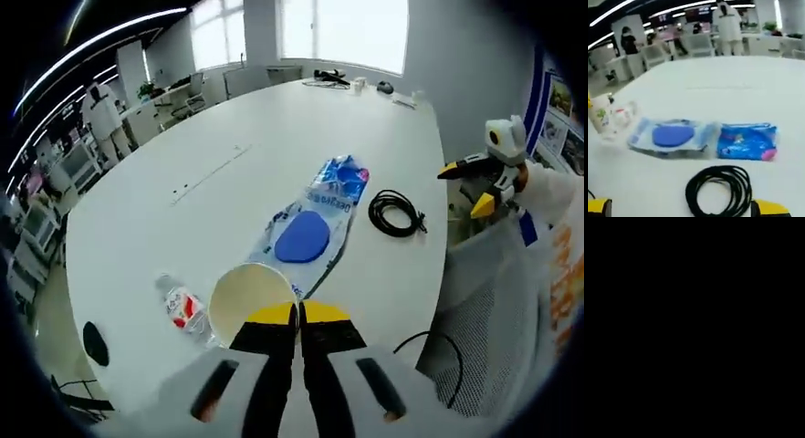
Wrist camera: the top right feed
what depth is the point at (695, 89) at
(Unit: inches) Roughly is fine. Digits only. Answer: 24
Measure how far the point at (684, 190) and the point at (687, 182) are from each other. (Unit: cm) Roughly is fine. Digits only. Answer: 3
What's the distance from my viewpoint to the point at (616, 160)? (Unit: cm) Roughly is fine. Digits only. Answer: 32
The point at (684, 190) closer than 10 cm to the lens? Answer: No
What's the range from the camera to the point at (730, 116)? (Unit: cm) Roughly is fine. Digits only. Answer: 41
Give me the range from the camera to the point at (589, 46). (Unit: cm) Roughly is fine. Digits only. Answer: 382
